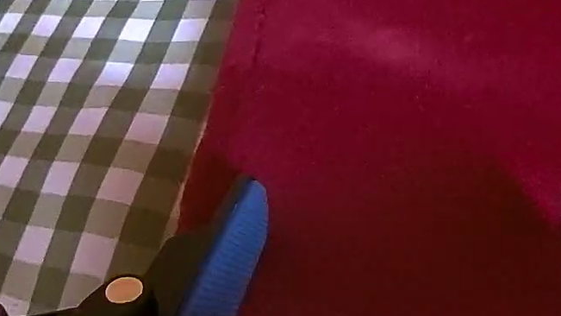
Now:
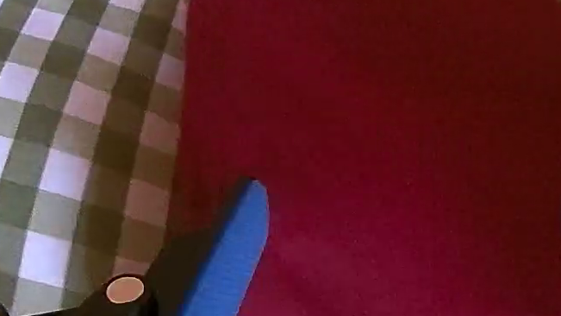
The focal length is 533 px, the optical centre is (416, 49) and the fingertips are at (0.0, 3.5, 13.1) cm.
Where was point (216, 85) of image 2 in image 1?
[238, 126]
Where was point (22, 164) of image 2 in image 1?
[60, 250]
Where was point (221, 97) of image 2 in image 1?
[242, 137]
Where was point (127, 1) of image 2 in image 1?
[168, 81]
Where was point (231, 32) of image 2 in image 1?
[256, 73]
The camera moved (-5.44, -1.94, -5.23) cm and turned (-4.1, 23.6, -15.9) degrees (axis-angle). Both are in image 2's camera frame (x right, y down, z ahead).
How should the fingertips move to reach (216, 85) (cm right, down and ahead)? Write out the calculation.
Match in image 1: (238, 126)
Lens distortion: small
With the camera's turn undone = (238, 126) rotated by (4.1, -23.6, 15.9) degrees = (-75, 1)
Disparity in x = -75 − 216 = -291 px
Pixels from centre = -75 − 416 = -491 px
Depth = (focal length × move right − pixels from centre × move ahead) / disparity = (533 × (-5.44) − (-491) × (-5.23)) / (-291) = (-2899.52 − 2567.93) / (-291) = -5467.45 / (-291) = 18.8 cm
Right of the camera ≈ -7.4 cm
Down from the camera ≈ 1.3 cm
From the fingertips = (right, down, depth) − fingertips = (-7.4, 1.3, 18.8) − (0.0, 3.5, 13.1) = (-7.4, -2.2, 5.7) cm
Between the fingers? no
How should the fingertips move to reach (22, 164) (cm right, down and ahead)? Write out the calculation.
Match in image 1: (60, 250)
Lens distortion: too large to triangulate
Estimated depth ≈ 13.5 cm
Right of the camera ≈ -12.8 cm
Down from the camera ≈ 3.7 cm
From the fingertips = (right, down, depth) − fingertips = (-12.8, 3.7, 13.5) − (0.0, 3.5, 13.1) = (-12.8, 0.2, 0.4) cm
Between the fingers? no
